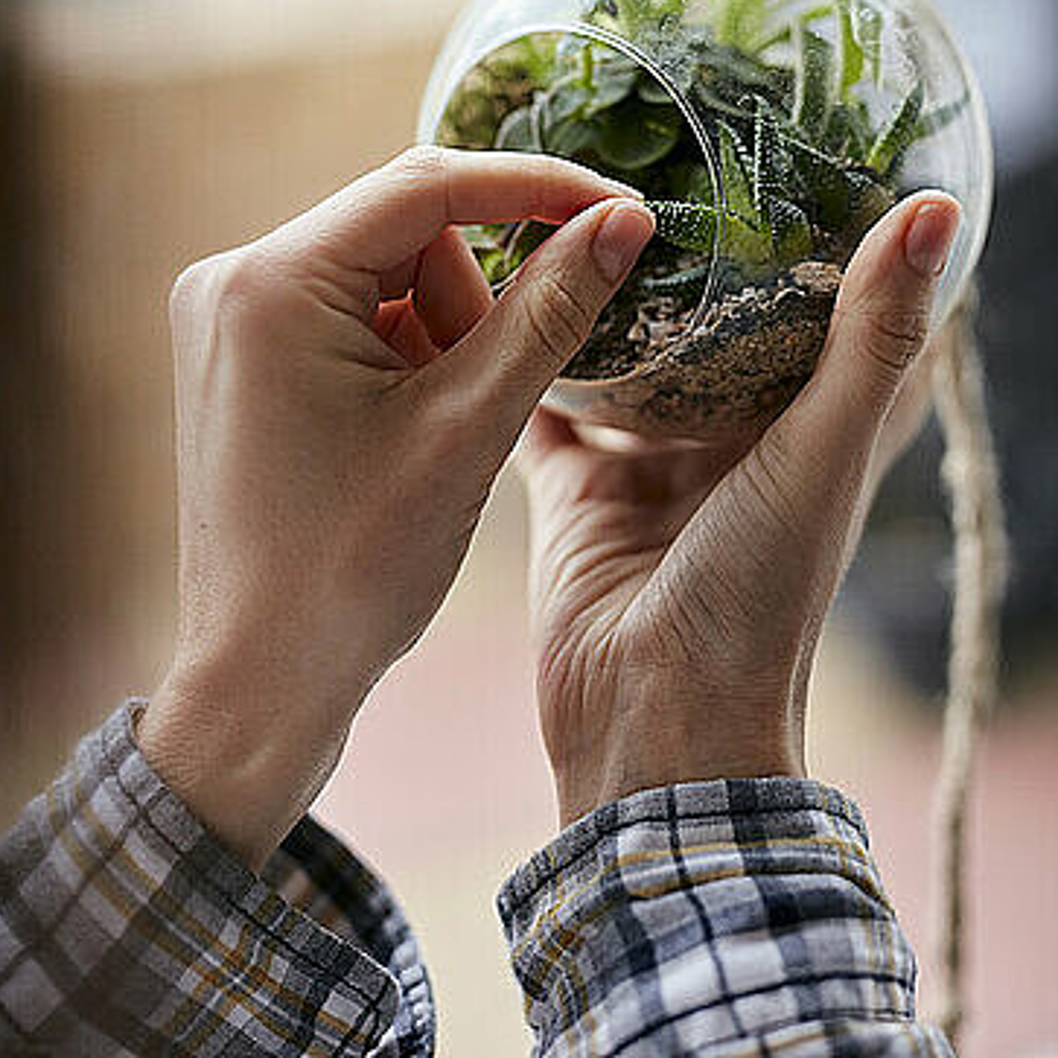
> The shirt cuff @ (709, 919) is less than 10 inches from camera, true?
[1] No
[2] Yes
1
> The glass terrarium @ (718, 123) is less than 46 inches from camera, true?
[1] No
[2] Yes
2
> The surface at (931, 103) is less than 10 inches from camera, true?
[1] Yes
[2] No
2
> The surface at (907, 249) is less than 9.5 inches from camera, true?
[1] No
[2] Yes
1
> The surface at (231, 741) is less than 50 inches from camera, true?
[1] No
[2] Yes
2
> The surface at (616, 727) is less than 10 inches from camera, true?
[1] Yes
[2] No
2
